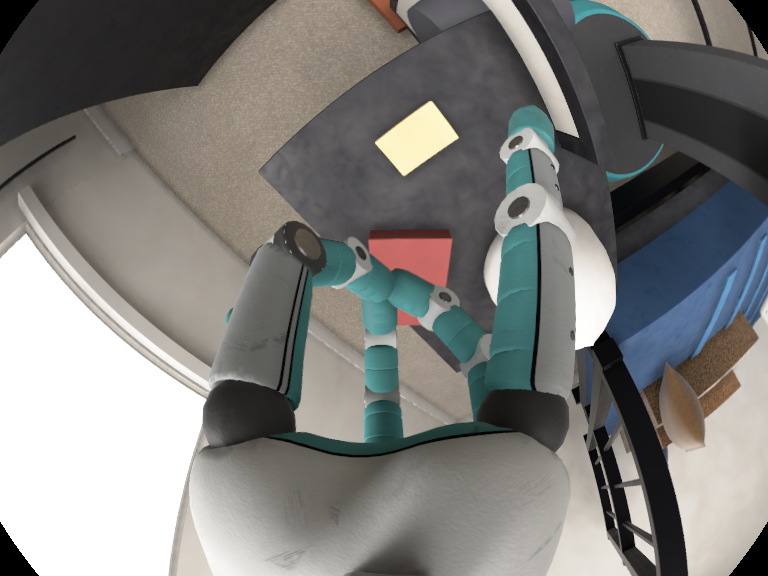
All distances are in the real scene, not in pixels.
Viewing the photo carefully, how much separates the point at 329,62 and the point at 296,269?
0.888 meters

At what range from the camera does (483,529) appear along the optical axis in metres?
0.022

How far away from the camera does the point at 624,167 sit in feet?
1.758

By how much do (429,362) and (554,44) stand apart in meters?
1.570

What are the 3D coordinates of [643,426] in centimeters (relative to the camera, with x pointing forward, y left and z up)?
(31.6, -52.9, -28.2)

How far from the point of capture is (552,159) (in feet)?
0.239

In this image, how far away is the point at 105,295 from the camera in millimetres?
465

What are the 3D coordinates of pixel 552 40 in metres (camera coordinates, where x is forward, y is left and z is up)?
(0.148, -0.166, 0.244)

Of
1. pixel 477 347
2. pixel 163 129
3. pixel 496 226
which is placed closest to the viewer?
pixel 496 226

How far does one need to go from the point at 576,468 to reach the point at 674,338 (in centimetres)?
146.9

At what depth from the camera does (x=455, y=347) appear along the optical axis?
0.115 meters

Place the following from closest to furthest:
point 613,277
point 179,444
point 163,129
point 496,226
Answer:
point 496,226 → point 613,277 → point 179,444 → point 163,129

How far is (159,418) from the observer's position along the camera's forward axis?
0.539m

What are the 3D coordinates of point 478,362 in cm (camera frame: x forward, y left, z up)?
(10.7, -4.0, -3.2)

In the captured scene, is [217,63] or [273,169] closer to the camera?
[273,169]

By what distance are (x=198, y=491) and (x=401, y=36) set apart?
0.950 metres

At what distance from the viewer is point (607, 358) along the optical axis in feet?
1.484

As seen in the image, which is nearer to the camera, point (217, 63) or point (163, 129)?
point (217, 63)

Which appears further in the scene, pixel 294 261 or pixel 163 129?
pixel 163 129

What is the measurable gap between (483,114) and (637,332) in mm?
602

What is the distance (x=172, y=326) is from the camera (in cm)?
68.4

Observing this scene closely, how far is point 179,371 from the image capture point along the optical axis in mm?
641

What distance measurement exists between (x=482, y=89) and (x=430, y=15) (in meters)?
0.124
